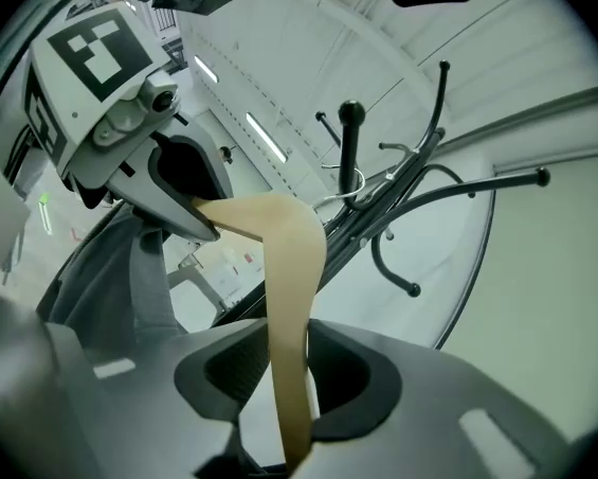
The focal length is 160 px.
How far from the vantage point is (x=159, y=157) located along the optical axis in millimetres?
94

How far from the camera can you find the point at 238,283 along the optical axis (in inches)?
66.01

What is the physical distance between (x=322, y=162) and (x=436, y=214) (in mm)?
2399

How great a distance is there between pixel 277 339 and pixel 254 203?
0.327 ft

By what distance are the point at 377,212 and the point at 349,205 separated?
47mm

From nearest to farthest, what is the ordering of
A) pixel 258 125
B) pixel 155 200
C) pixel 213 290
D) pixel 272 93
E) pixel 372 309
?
1. pixel 155 200
2. pixel 372 309
3. pixel 213 290
4. pixel 272 93
5. pixel 258 125

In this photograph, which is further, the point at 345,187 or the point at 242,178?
the point at 242,178

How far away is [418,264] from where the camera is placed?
0.416m

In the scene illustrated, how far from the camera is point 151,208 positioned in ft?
0.290

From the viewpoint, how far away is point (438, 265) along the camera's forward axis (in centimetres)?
35.8

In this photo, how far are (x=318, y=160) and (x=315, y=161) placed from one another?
4.6 centimetres

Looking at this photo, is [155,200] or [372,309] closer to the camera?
[155,200]

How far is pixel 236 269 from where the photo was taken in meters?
1.717

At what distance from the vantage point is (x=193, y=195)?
0.150m

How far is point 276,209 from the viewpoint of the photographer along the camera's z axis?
124mm

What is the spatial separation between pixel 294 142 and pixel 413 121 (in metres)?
1.917

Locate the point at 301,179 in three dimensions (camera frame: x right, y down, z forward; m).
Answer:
(0.052, -1.400, 3.609)

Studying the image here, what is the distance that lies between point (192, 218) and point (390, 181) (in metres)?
0.231

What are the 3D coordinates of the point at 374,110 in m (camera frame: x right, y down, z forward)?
(0.773, -1.318, 1.298)

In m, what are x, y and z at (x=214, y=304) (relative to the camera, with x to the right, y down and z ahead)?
(-0.598, 0.461, 1.004)

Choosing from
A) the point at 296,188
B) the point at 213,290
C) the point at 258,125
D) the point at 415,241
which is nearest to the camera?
the point at 415,241

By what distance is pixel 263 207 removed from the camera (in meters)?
0.125

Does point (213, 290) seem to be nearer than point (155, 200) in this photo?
No
